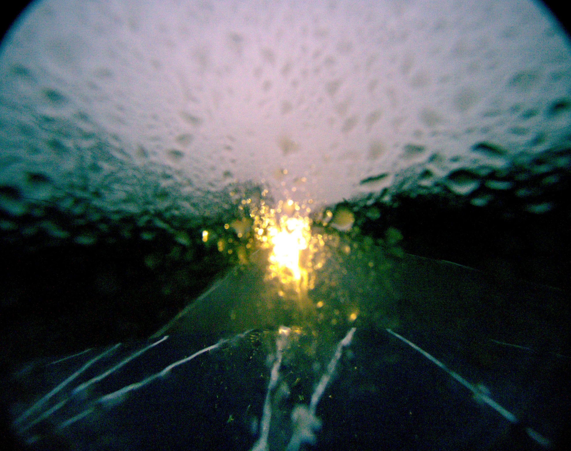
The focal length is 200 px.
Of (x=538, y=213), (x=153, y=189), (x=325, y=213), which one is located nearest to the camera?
(x=538, y=213)

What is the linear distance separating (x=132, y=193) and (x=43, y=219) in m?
37.9

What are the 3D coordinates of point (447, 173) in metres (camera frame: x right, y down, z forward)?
(11.94, -3.99, 14.84)

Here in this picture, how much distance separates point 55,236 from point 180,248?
5899mm

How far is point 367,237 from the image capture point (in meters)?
21.2

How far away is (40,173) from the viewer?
1133 inches

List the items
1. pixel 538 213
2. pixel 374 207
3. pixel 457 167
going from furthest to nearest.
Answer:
pixel 374 207
pixel 457 167
pixel 538 213

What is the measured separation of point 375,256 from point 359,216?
78.0ft

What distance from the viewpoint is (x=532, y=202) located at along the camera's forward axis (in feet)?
31.6

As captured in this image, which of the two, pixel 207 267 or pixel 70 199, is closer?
pixel 207 267

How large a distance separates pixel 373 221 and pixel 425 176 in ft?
23.7

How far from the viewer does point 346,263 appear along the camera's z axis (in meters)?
8.53

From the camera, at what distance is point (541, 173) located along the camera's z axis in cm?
932

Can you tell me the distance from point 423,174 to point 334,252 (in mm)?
14838

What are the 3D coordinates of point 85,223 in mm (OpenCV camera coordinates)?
(-28599, -582, 28478)

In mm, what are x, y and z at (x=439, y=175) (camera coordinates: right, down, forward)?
(11544, -3926, 15112)

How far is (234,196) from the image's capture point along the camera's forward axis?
5754cm

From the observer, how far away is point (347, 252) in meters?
11.6

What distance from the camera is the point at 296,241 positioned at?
19.4 meters

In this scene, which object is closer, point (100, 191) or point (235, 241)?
point (235, 241)

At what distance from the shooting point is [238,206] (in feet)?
201

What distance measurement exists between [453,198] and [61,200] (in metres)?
46.9

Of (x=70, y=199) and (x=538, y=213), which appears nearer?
(x=538, y=213)
